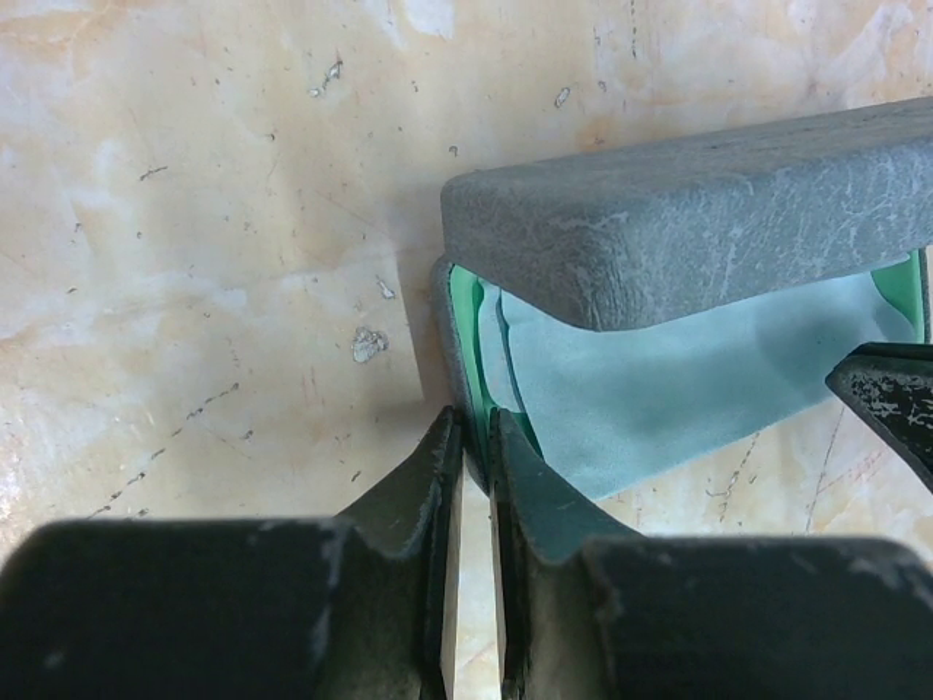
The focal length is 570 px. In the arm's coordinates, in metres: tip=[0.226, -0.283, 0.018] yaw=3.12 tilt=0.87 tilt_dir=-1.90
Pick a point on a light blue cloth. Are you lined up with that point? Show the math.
Light blue cloth: at (627, 404)
Where the gripper would land if it went straight down: (468, 419)
Gap right in the image ≈ 0.043 m
Gap up in the image ≈ 0.004 m
Image right, in the arm's axes = (cos(yaw), sin(yaw)) = (cos(3.12), sin(3.12)) = (-1.000, 0.022)
Image up, in the arm's axes = (-sin(yaw), cos(yaw)) = (-0.022, -1.000)
Move = gap right * image right + gap up * image up = 0.043 * (-1.000, 0.022) + 0.004 * (-0.022, -1.000) = (-0.043, -0.003) m
Goal = tip + move = (0.226, -0.283) + (-0.043, -0.003) = (0.183, -0.286) m
Distance to move = sqrt((-0.043)^2 + (-0.003)^2) = 0.043 m
Lined up (within 0.02 m)? 0.043 >= 0.02, so no
